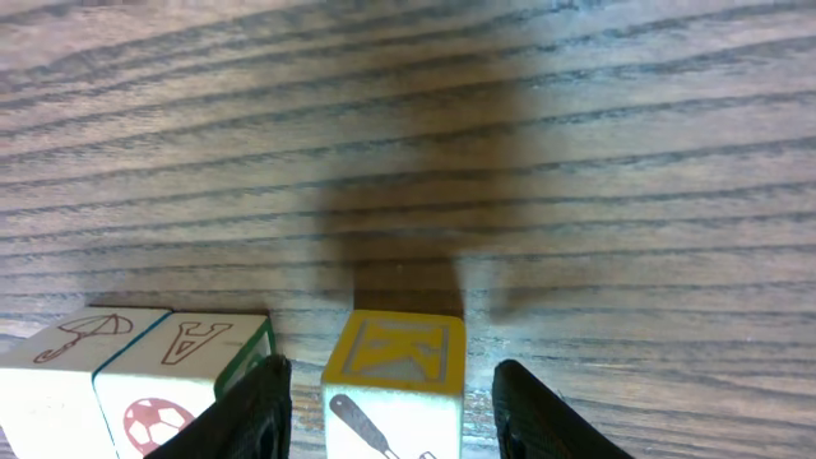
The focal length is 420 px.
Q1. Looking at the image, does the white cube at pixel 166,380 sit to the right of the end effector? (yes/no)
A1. no

